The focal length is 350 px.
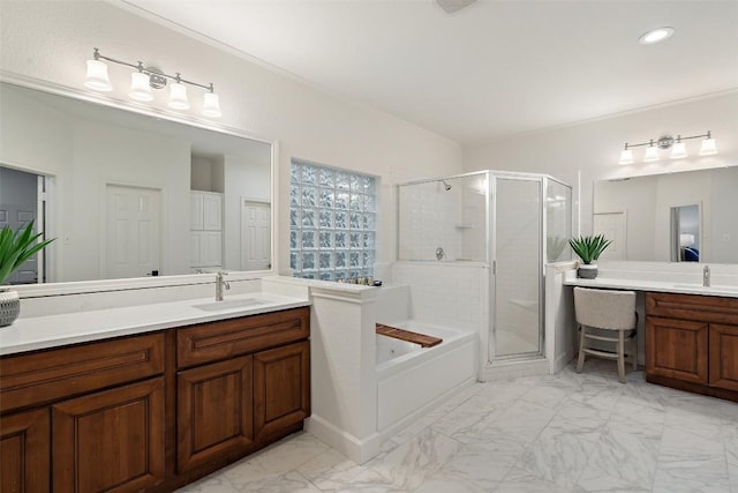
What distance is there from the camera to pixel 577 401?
2648mm

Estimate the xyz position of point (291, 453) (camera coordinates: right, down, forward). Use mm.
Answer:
(-443, 1174, 1999)

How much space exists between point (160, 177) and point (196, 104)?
0.54 meters

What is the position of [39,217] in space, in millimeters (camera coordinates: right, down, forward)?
(-1622, -142, 1731)

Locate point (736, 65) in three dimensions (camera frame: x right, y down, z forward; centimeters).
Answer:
(274, -135, 262)

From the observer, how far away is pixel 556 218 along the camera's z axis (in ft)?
11.8

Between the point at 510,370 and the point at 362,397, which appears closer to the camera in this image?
the point at 362,397

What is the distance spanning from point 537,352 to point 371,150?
98.2 inches

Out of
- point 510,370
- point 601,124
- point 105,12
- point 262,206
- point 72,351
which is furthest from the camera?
point 601,124

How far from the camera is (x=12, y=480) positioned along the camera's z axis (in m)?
1.23

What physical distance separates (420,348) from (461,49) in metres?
2.15

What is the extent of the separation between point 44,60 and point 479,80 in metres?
2.81

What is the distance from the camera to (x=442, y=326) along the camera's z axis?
330cm

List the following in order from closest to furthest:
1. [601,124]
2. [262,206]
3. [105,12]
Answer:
[105,12]
[262,206]
[601,124]

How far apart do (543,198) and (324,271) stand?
2.21 meters

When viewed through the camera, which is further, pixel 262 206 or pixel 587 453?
pixel 262 206

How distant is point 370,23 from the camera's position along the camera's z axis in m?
2.16

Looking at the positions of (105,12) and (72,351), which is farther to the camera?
(105,12)

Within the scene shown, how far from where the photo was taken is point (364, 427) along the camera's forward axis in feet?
6.42

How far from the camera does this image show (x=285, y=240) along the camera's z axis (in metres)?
2.76

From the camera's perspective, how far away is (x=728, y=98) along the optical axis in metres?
3.06

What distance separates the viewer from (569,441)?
211cm

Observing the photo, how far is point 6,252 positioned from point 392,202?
9.67ft
